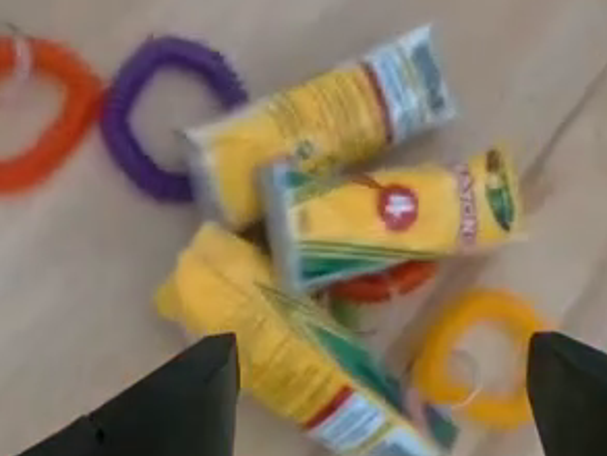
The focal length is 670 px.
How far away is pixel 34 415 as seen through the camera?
0.196 m

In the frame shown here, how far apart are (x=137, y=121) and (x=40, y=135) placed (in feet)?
0.096

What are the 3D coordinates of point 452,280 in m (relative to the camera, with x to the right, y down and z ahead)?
(0.054, 0.019, 0.239)

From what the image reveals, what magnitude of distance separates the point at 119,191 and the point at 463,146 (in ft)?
0.405

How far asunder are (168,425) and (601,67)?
0.836ft

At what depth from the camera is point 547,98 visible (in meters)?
0.260

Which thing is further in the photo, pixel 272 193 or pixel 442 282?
pixel 442 282

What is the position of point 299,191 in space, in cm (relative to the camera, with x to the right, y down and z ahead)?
(-0.1, -1.0, 18.5)

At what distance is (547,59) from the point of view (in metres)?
0.263

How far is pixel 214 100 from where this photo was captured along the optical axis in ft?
0.729

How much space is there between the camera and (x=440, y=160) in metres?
0.243

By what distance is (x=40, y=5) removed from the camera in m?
0.210

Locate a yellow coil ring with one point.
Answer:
(479, 357)

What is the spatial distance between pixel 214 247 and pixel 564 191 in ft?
0.477

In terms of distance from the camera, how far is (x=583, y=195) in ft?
0.853

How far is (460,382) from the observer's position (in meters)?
0.231

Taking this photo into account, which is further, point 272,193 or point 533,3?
point 533,3

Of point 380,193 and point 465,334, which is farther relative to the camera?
point 465,334
